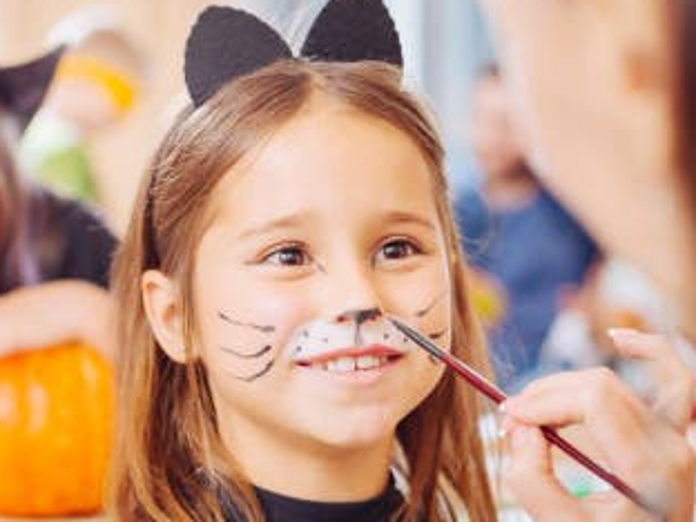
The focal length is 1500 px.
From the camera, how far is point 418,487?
101 centimetres

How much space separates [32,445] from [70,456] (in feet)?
0.10

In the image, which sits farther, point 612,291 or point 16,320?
point 612,291

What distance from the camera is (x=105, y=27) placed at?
3.19 m

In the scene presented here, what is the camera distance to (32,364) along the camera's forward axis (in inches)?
48.0

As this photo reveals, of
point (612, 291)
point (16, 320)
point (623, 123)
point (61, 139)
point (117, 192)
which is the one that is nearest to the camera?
point (623, 123)

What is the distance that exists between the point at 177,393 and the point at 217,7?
257mm

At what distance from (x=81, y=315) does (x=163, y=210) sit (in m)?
0.32

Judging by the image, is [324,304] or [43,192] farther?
[43,192]

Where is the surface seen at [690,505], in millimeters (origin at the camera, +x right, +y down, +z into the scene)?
(195, 139, 865)

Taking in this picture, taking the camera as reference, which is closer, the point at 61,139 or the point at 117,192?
the point at 61,139

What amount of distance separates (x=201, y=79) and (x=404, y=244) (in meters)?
0.17

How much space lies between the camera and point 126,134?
396cm

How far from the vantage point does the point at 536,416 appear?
33.4 inches

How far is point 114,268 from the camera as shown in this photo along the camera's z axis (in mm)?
1089

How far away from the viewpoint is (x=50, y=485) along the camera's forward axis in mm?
1160

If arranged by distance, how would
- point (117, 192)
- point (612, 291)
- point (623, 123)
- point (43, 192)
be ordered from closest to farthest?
point (623, 123), point (43, 192), point (612, 291), point (117, 192)

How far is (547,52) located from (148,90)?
367 cm

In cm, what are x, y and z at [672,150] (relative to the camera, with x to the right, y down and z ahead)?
(11, -4, 50)

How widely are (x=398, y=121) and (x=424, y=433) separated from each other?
0.24 metres

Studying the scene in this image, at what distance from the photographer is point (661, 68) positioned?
1.61 feet

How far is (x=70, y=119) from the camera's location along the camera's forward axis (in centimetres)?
270

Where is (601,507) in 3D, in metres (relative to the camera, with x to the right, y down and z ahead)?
(0.15, 0.14, 0.88)
